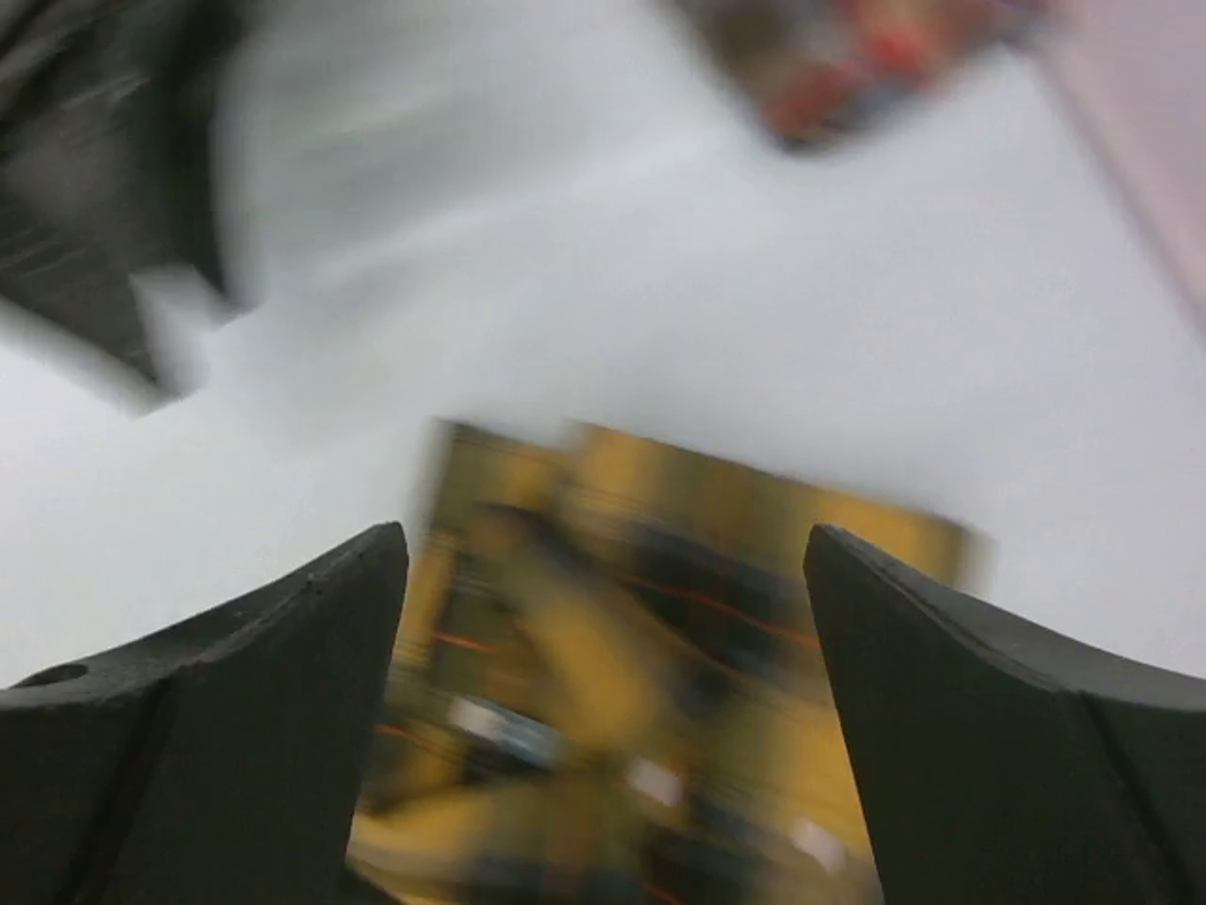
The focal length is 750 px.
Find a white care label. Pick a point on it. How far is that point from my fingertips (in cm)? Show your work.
Where the fingertips would meet: pixel (604, 529), depth ~ 14.9 cm
White care label: pixel (814, 839), depth ~ 30.3 cm
Forward = object depth - fingertip depth = 30.3 - 14.9 = 15.4 cm
Right of the fingertips ~ 8.5 cm
Down from the fingertips ~ 14.6 cm
Total distance = sqrt(forward**2 + right**2 + down**2) = sqrt(15.4**2 + 8.5**2 + 14.6**2) = 22.9 cm
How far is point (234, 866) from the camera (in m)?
0.085
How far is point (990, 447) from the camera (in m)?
0.410
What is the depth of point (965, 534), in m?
0.395
